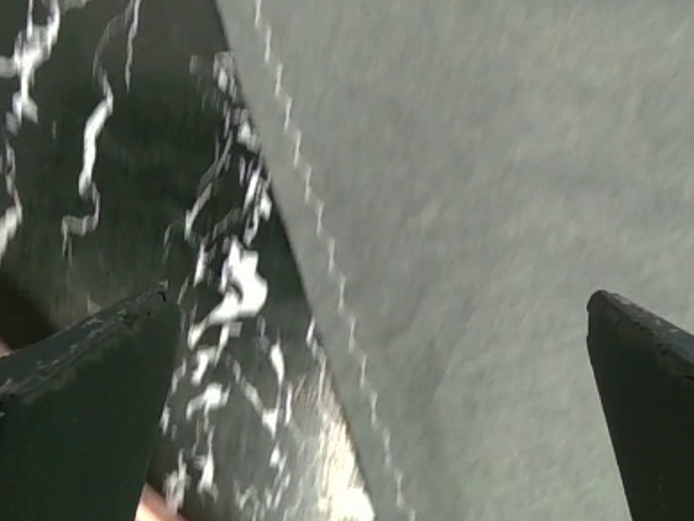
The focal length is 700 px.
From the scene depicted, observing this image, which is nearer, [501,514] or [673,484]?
[673,484]

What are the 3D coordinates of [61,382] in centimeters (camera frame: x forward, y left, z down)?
(10.0, 3.9, 1.7)

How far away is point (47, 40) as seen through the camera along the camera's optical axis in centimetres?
38.0

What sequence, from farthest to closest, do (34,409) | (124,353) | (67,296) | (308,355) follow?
(308,355)
(67,296)
(124,353)
(34,409)

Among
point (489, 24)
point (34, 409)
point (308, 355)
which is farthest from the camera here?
point (489, 24)

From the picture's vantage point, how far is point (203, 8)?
398 millimetres

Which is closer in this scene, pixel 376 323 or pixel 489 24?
pixel 376 323

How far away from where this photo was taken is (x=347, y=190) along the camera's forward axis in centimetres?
40.8

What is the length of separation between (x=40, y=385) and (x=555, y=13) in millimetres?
433

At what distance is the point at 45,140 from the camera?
376mm

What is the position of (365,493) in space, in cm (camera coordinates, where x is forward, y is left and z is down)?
(39.9, -1.1, 13.0)

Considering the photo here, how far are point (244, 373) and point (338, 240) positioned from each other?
9.0cm

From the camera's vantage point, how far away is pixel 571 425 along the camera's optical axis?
0.428m

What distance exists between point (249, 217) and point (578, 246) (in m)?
0.207

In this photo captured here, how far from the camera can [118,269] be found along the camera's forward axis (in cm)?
37.9

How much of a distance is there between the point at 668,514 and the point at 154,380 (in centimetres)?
9.3

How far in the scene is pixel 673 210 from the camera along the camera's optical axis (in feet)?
1.493

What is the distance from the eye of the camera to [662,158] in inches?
17.94

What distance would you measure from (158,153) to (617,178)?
0.289 meters

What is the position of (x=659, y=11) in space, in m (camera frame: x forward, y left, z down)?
(0.464, -0.219, -0.175)

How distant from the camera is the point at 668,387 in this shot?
0.340ft

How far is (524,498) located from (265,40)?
312mm

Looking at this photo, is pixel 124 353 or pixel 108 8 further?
pixel 108 8
